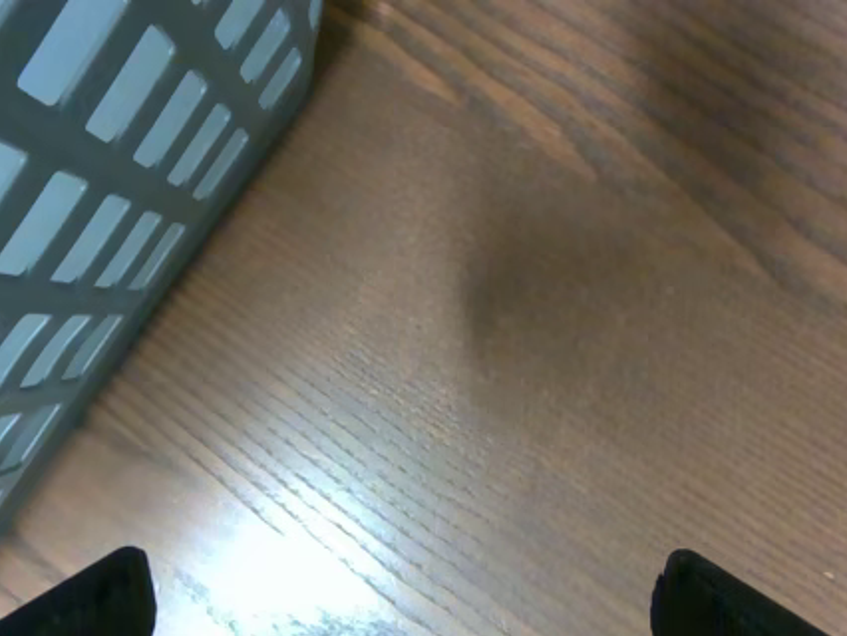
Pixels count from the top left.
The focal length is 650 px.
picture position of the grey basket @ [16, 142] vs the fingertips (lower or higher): higher
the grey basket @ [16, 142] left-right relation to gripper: left
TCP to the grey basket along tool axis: 54 millimeters
